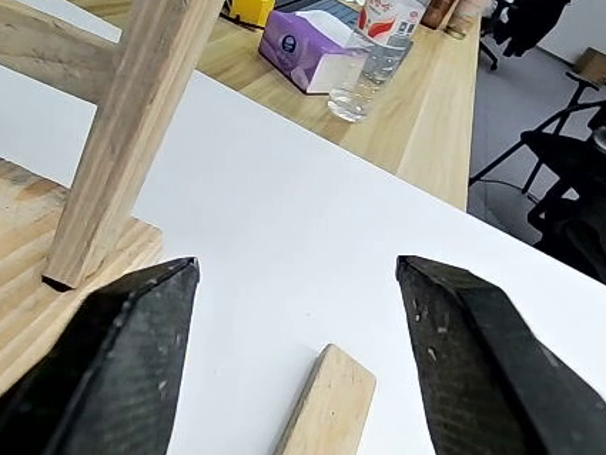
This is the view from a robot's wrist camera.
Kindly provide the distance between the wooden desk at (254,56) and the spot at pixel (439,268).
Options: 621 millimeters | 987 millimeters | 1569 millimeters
621 millimeters
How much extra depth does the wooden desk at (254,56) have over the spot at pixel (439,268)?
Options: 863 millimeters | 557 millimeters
557 millimeters
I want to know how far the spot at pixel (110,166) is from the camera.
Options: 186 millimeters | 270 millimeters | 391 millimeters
186 millimeters
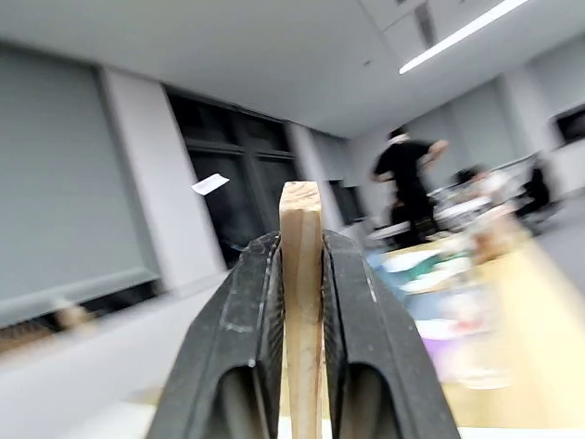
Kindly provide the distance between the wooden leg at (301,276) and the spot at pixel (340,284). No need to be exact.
26 millimeters.
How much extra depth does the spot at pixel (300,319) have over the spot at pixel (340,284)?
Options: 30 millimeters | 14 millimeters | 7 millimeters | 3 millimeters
30 millimeters
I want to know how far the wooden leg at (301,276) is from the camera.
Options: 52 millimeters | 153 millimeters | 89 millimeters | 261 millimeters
89 millimeters
